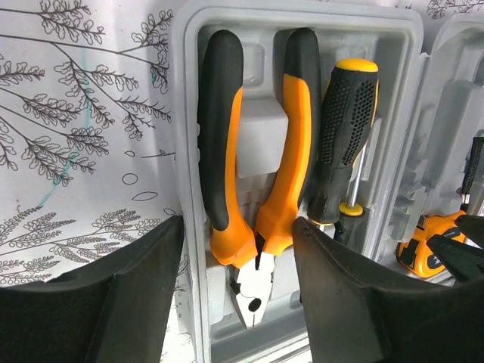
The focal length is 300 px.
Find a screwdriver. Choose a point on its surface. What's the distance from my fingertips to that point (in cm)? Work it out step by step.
Where the fingertips would meet: at (236, 222), depth: about 14.9 cm
Screwdriver: at (349, 107), depth: about 12.6 cm
Forward = object depth - fingertip depth = 12.6 - 14.9 = -2.3 cm
Right of the fingertips: about 4.9 cm
Down from the fingertips: about -5.2 cm
Distance = sqrt(forward^2 + right^2 + down^2) = sqrt((-2.3)^2 + 4.9^2 + (-5.2)^2) = 7.5 cm
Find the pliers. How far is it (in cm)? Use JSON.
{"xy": [243, 247], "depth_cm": 14.5}
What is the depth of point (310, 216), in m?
0.16
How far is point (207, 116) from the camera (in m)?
0.11
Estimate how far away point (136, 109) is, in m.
0.12
